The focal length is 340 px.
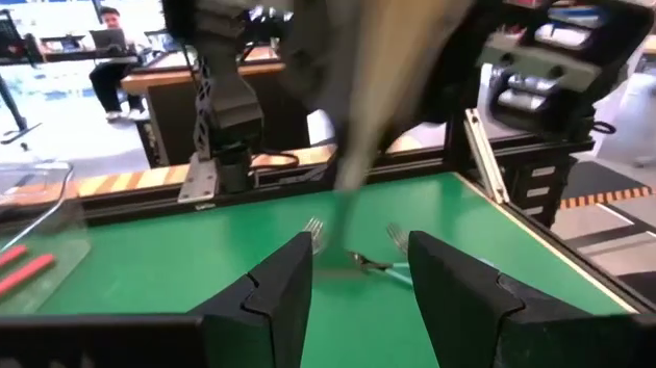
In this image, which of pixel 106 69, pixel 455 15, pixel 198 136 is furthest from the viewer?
pixel 106 69

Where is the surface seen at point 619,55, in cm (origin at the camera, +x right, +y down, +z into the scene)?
(11.1, -4.9, 12.7)

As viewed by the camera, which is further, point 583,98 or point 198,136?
point 198,136

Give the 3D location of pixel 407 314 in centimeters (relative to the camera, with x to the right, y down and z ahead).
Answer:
(7.3, 12.1, 30.9)

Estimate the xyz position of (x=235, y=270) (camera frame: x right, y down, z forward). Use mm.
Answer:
(-102, 96, 373)

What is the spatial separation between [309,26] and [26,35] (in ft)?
13.243

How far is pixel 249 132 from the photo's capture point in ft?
1.534

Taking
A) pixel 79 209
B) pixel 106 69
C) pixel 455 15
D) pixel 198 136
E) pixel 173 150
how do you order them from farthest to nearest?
pixel 106 69 > pixel 173 150 > pixel 198 136 > pixel 79 209 > pixel 455 15

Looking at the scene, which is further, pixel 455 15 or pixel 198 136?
pixel 198 136

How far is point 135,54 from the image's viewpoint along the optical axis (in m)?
3.244

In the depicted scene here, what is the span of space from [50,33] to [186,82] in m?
2.580

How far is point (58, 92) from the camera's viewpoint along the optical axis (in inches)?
142.63

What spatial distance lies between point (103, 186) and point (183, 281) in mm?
304

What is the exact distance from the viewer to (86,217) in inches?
17.99

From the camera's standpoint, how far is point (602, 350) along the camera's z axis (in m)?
0.039

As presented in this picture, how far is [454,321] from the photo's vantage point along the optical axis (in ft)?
0.246

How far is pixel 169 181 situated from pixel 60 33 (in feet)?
11.743

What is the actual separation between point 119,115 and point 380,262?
3.739 meters

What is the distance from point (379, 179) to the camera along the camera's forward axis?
54.1cm

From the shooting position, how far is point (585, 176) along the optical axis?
85.16 inches

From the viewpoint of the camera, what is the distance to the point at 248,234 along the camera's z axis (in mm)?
432

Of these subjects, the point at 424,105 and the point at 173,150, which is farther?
the point at 173,150

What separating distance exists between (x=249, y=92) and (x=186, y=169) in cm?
22.9
